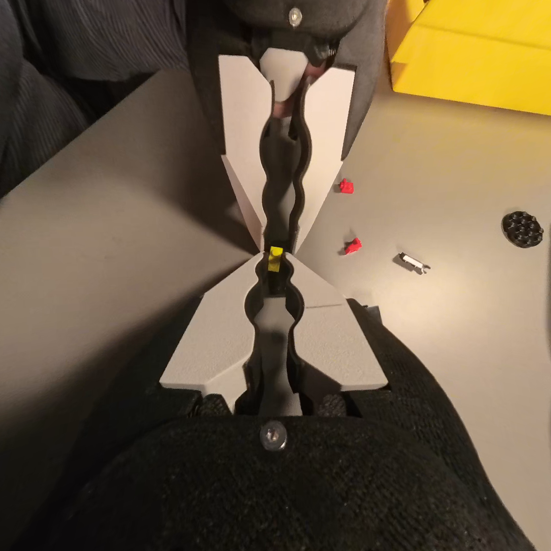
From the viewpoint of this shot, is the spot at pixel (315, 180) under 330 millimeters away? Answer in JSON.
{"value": true}
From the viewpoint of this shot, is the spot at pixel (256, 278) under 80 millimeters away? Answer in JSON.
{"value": false}
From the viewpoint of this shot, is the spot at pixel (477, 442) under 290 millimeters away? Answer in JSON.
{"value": true}
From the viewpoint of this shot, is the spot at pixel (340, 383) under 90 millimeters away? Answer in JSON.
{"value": true}
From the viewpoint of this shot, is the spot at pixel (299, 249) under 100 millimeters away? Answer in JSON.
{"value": false}
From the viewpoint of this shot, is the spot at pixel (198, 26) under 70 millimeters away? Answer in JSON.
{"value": false}
